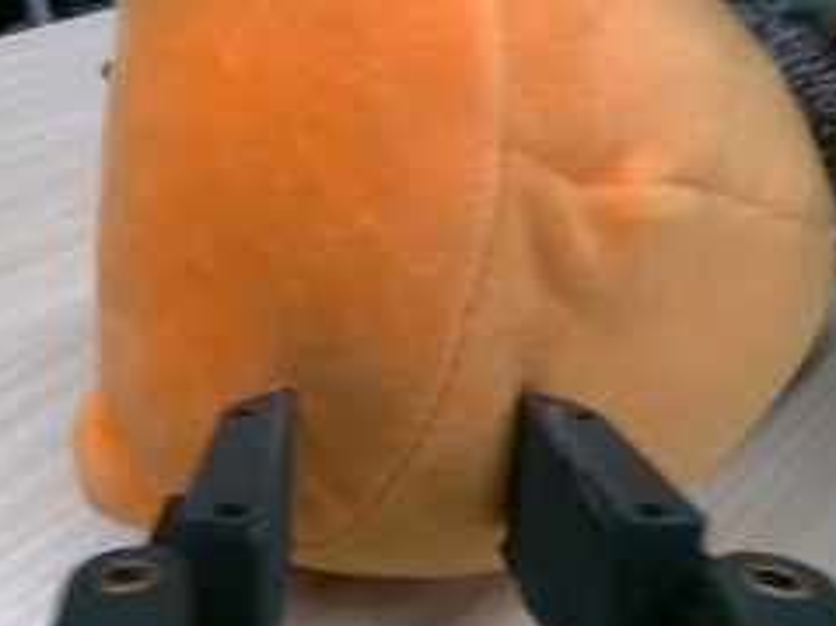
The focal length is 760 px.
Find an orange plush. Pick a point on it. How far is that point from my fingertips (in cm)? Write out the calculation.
Where the fingertips would meet: at (404, 470), depth: about 11.4 cm
Orange plush: at (459, 201), depth: about 10.2 cm
Ahead = object depth - fingertip depth = 10.2 - 11.4 = -1.2 cm
Right of the fingertips: about 0.7 cm
Down from the fingertips: about -3.7 cm
Distance = sqrt(ahead^2 + right^2 + down^2) = sqrt((-1.2)^2 + 0.7^2 + (-3.7)^2) = 4.0 cm
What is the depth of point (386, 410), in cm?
10.8
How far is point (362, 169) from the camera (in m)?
0.105
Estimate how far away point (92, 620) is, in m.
0.062
